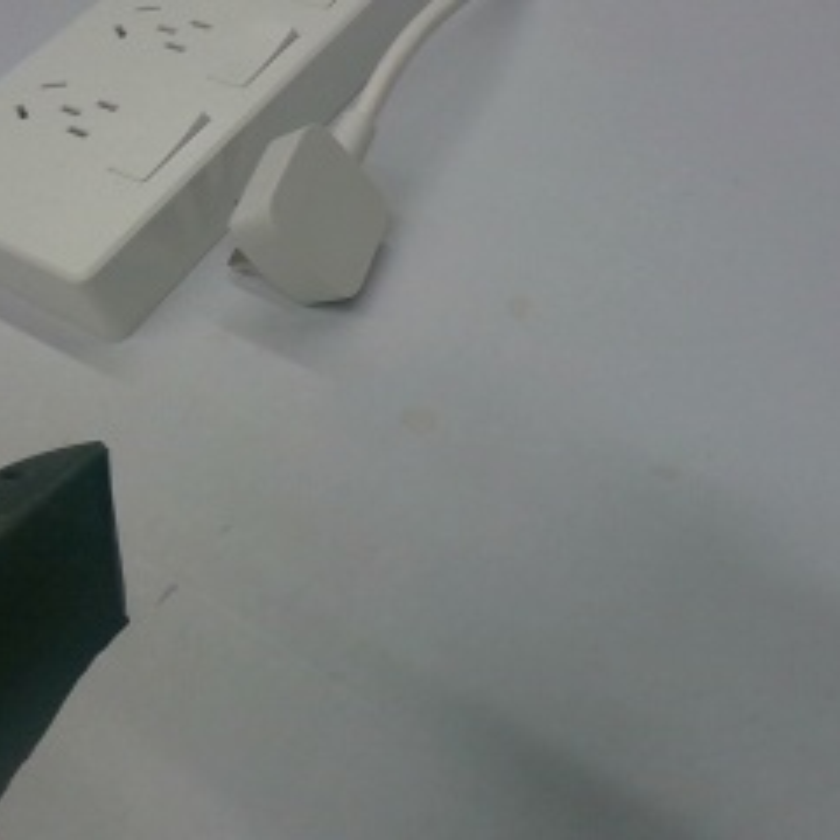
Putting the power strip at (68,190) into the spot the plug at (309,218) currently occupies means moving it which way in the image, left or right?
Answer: Right
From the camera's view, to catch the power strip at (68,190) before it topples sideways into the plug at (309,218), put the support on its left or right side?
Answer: Right
